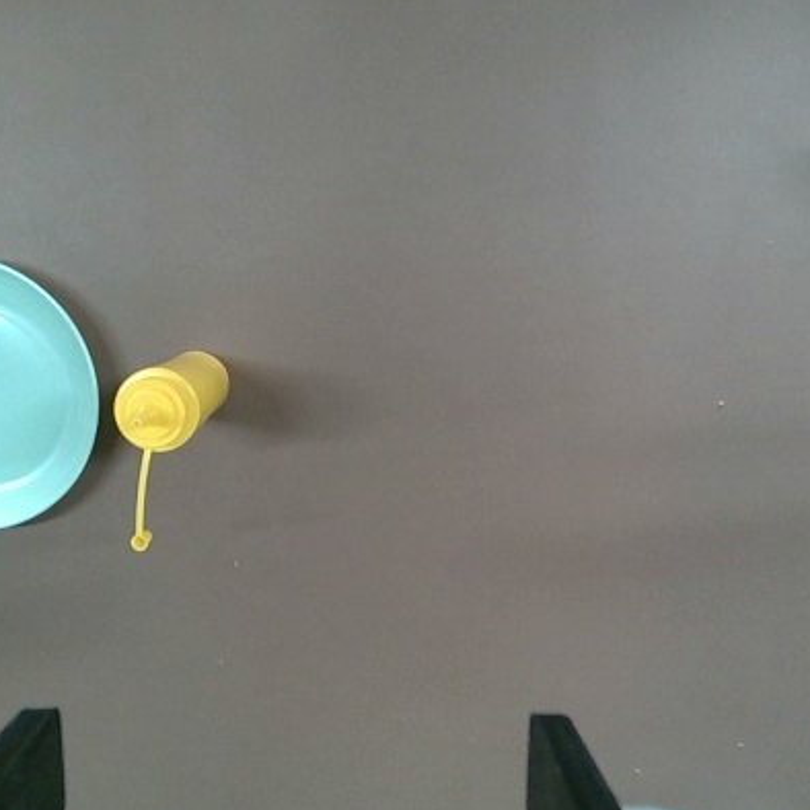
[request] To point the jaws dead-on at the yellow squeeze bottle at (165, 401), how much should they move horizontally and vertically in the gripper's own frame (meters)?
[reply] You'd move 0.090 m to the left and 0.049 m up.
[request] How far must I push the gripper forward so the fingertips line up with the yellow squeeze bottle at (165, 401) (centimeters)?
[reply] It's 27.9 cm.
